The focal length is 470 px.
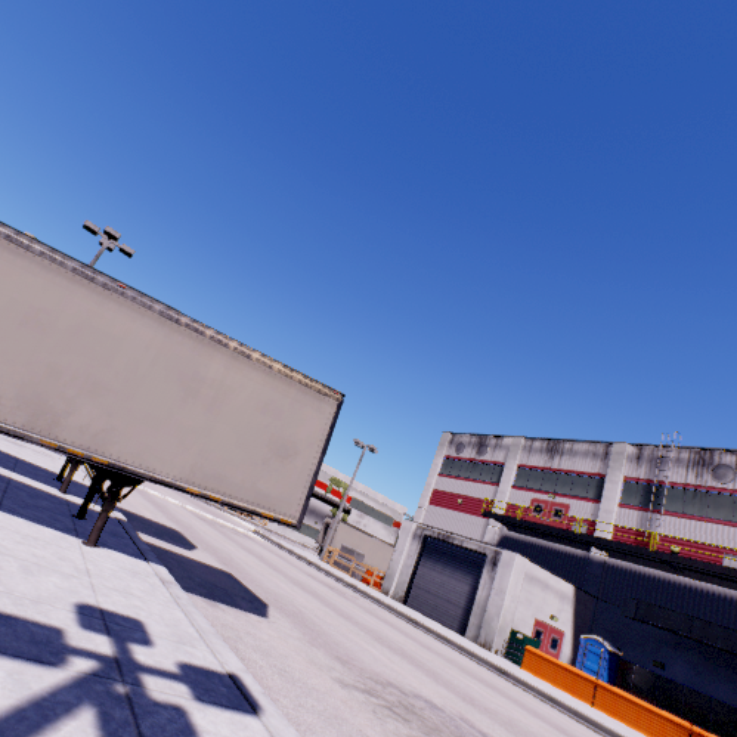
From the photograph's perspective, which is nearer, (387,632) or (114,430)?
(114,430)

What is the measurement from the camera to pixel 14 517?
678cm

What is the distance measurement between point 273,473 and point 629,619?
27.9 metres

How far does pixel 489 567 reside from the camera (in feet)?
87.7

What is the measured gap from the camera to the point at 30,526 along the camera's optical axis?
6.72 metres

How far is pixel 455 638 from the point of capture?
22.5 metres

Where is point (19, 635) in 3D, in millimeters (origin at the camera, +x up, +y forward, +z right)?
(-2068, 3497, -2699)

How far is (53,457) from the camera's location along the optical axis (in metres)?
19.5

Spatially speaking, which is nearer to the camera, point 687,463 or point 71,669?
point 71,669

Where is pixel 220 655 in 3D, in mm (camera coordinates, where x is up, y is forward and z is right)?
(-3150, 5167, -1642)

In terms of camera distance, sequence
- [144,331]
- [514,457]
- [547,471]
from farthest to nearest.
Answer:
[514,457] → [547,471] → [144,331]

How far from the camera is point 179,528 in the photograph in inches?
702

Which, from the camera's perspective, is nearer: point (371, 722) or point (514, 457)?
point (371, 722)

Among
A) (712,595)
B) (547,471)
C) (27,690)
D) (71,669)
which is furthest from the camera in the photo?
(547,471)

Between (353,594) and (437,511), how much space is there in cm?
1920

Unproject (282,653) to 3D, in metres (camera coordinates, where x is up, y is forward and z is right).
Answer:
(-4.56, 7.60, -1.40)

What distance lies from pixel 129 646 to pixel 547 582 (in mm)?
27586

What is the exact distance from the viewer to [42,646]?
3512 millimetres

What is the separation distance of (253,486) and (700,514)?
29192mm

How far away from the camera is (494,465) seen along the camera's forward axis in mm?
40626

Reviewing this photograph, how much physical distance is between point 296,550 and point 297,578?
674 inches

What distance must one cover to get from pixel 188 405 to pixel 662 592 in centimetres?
2981

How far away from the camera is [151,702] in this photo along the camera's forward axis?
3504 mm
